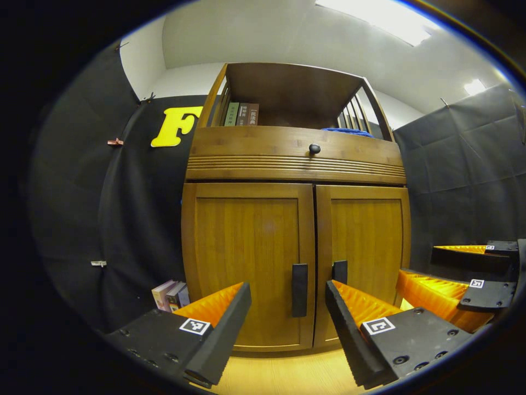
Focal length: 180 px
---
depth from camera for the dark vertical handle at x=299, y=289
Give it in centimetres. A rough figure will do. About 29 cm.
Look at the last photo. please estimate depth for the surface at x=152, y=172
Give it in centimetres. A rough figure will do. About 76 cm.
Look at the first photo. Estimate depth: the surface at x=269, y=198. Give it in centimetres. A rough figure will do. About 35 cm.
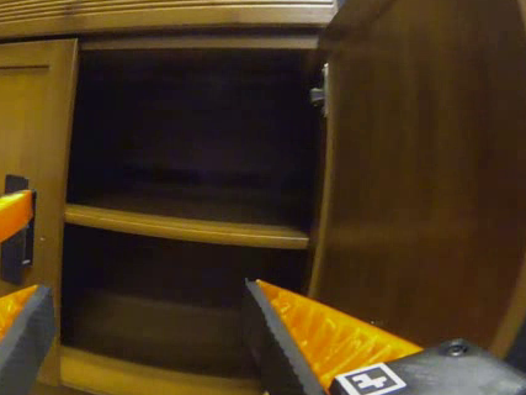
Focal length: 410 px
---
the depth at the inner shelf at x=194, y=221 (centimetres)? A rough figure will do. About 42 cm.
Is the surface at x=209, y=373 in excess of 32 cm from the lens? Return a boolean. True
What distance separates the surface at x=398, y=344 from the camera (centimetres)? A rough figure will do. About 11 cm.
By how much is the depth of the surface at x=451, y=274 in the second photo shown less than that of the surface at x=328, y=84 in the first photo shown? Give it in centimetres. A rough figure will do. 44 cm.
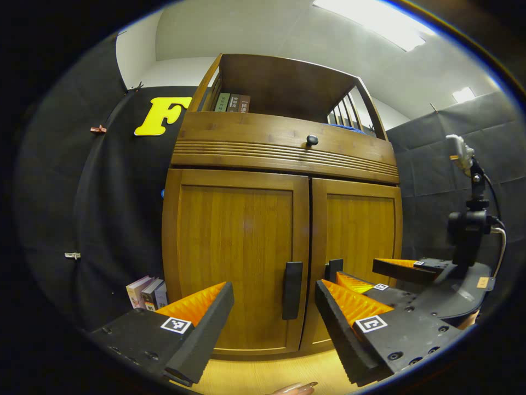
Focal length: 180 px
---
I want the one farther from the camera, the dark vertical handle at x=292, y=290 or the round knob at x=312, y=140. The round knob.
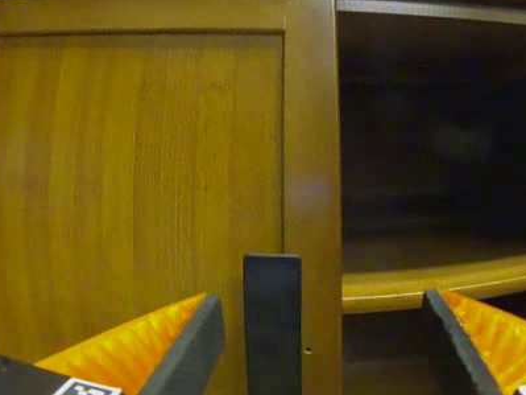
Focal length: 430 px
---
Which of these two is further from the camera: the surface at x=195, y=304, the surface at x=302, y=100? The surface at x=302, y=100.
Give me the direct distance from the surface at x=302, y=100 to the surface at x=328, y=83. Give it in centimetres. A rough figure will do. About 2 cm.
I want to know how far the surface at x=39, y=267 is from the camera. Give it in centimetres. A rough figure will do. About 25 cm.
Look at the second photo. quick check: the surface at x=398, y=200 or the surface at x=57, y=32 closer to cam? The surface at x=398, y=200.
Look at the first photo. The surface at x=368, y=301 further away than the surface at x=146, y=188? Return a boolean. False
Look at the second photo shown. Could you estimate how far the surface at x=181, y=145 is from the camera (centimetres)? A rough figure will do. About 76 cm.
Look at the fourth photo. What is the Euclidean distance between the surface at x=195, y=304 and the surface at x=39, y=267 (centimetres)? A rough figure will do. About 15 cm.
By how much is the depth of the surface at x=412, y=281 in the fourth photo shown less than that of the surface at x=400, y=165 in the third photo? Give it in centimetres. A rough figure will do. 71 cm.
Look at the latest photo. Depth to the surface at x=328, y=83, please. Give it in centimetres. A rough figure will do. About 24 cm.
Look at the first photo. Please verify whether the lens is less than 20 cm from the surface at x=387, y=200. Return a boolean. False
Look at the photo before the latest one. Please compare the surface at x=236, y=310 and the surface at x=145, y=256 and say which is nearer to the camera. The surface at x=236, y=310.
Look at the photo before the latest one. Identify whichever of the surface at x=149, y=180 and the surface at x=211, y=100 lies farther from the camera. The surface at x=149, y=180.
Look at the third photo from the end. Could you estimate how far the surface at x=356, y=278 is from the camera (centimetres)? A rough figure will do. About 26 cm.
